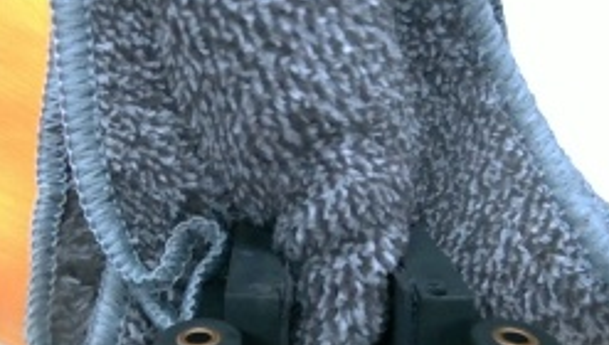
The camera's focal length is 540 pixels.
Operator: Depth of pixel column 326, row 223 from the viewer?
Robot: 8.0cm
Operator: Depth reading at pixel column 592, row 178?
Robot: 22.2cm
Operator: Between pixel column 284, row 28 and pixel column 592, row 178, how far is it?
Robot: 18.8cm
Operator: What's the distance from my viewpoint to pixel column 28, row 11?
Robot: 9.5cm
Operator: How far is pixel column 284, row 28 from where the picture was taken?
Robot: 7.9cm
